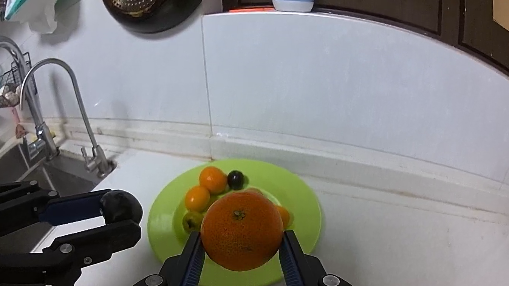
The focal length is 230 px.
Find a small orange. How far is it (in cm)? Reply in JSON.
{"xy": [212, 177], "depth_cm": 31.5}
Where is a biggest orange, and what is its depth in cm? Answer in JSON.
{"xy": [241, 228], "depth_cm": 9.7}
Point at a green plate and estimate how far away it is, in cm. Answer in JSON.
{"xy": [281, 186], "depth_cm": 32.8}
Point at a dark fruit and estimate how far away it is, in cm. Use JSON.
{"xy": [235, 177], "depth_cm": 32.9}
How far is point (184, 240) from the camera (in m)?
0.26
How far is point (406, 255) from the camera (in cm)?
23.0
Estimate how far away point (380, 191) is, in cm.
32.8
